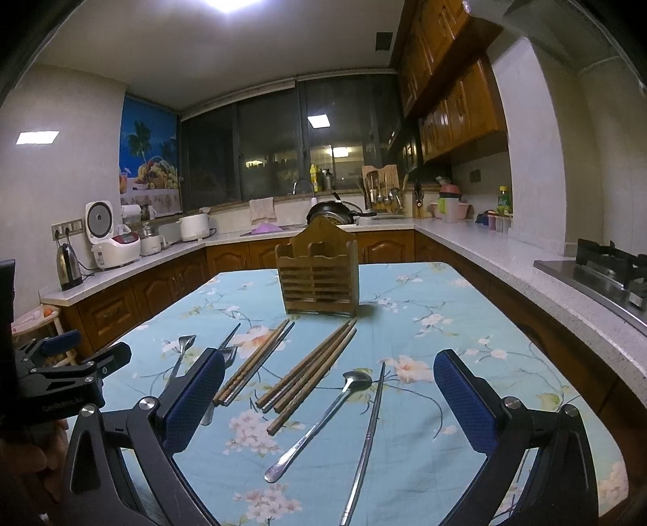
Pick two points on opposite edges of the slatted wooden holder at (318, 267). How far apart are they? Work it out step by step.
True size: about 18.6 cm
Edge pixels: (316, 217), (318, 312)
Size in the image = sqrt((318 - 316)^2 + (312 - 217)^2) = 95 px
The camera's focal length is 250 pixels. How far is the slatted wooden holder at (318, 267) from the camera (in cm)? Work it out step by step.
Distance from the camera = focal length * true size / size in the image = 250 * 18.6 / 95 = 48.9 cm
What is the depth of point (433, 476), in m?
0.143
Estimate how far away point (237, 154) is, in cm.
207.4
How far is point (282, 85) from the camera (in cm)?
180.5
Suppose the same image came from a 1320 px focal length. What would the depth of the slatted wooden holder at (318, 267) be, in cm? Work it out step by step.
Distance from the camera = focal length * true size / size in the image = 1320 * 18.6 / 95 = 258.4 cm
